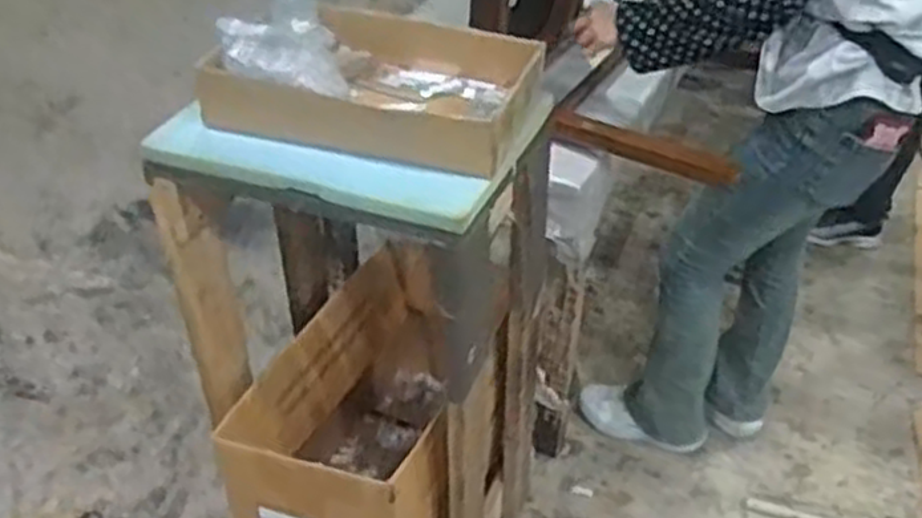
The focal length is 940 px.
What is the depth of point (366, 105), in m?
1.136
